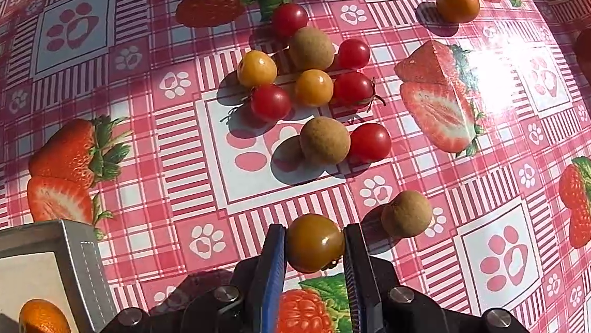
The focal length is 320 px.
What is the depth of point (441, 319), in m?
0.067
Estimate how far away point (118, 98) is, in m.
0.171
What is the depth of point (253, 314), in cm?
7.4
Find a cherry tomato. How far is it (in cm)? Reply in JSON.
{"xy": [370, 144], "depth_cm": 17.4}
